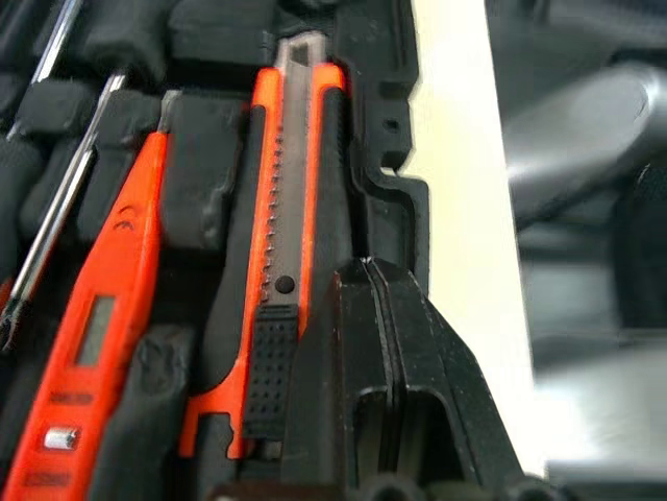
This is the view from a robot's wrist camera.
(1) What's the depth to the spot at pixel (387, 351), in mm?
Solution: 64 mm
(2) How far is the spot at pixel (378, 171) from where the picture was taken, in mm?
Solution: 111 mm
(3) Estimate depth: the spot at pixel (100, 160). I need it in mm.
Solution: 117 mm
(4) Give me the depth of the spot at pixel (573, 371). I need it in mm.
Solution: 292 mm
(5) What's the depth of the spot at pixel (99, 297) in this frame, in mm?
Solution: 98 mm
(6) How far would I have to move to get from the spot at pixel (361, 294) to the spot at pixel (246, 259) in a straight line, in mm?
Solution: 41 mm
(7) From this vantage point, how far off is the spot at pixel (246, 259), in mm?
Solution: 107 mm
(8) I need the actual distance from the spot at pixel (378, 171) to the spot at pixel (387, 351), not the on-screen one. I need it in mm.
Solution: 60 mm
